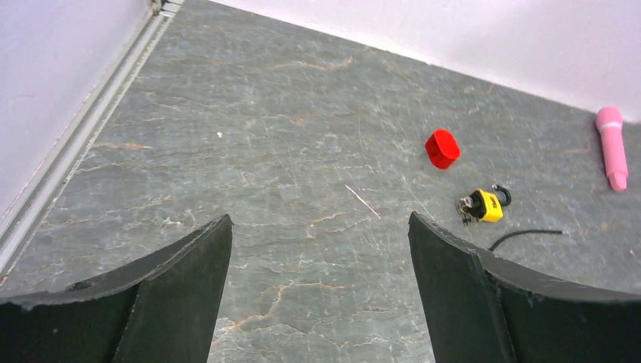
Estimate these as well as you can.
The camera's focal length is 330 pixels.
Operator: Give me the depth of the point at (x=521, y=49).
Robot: 27.5 in
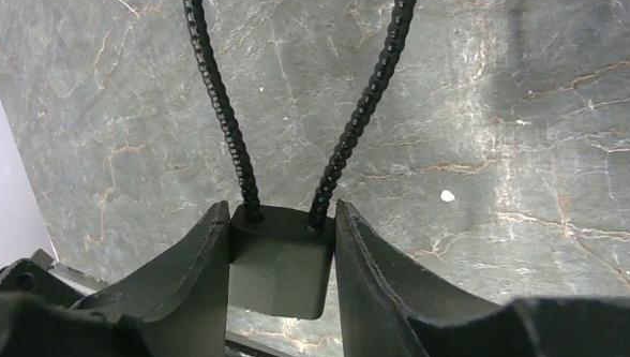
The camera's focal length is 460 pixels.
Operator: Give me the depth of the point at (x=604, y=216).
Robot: 8.0 in
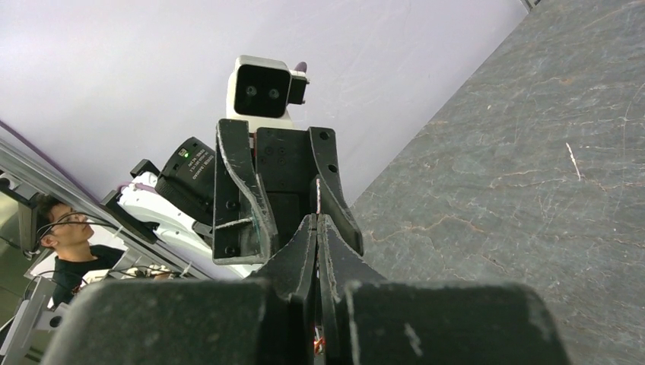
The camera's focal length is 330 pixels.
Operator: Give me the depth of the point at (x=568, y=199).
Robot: 14.0 in
